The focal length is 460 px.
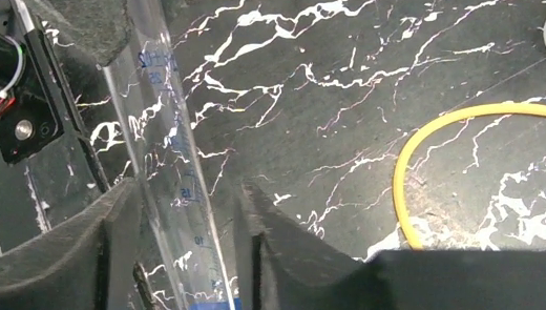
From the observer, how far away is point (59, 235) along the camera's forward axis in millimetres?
90

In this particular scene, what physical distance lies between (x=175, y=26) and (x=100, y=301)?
35.8cm

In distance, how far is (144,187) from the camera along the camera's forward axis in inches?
5.11

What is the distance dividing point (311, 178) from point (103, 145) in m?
0.192

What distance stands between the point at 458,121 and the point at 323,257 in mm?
301

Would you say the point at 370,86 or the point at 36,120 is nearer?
the point at 370,86

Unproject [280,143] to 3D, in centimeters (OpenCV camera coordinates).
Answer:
(0.5, -1.0, 37.5)

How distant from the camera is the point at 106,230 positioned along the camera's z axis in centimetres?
9.8

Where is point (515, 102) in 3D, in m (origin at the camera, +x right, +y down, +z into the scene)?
(0.170, -0.038, 0.348)

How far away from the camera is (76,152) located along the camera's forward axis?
41.0 cm

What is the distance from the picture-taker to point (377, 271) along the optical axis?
0.129 ft

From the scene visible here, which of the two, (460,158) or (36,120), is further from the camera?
(36,120)

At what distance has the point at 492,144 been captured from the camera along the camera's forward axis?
0.347 metres

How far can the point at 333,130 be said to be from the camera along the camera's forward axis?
0.369 m

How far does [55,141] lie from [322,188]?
0.257 m

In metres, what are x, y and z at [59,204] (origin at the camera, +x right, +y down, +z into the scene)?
(-0.201, 0.047, 0.406)

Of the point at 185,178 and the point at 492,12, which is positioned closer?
the point at 185,178

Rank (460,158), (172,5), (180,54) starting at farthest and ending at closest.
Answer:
(180,54)
(460,158)
(172,5)

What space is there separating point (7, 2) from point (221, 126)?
0.293m

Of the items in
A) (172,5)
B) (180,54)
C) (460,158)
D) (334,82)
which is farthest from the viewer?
(180,54)

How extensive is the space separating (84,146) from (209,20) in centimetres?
16.6

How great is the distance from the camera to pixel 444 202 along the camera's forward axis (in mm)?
346

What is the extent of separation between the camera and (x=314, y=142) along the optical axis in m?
0.370
